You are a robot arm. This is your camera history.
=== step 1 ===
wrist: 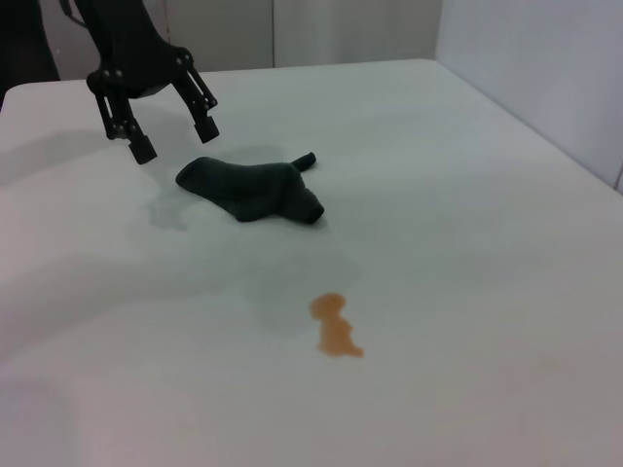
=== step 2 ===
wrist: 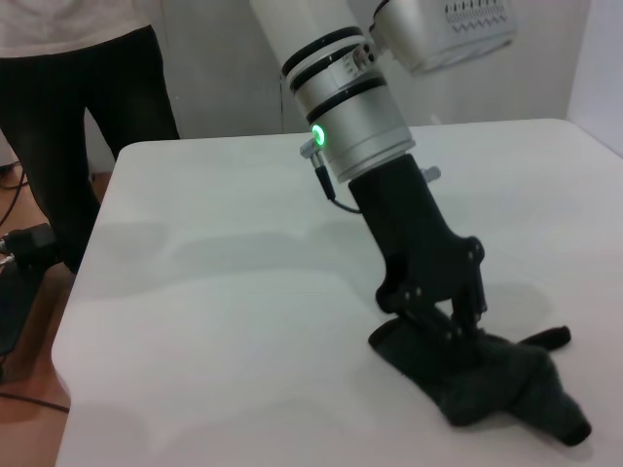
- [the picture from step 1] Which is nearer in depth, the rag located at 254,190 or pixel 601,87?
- The rag located at 254,190, I think.
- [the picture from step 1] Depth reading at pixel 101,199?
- Depth: 21 in.
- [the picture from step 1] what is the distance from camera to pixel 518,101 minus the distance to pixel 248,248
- Pixel 518,101 sits 9 in further back.
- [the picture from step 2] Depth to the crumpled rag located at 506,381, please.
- The depth is 13 in.
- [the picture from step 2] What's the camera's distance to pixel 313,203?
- Somewhere near 24 in.
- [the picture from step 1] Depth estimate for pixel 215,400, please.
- 14 in or so.
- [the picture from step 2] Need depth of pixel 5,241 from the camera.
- That's 60 in.
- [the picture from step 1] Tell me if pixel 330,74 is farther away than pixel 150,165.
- Yep.
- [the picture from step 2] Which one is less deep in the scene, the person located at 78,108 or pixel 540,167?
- I'd say pixel 540,167.
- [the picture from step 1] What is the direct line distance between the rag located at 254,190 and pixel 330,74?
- Close to 14 in.
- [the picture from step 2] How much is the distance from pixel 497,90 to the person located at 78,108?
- Estimated: 35 in.
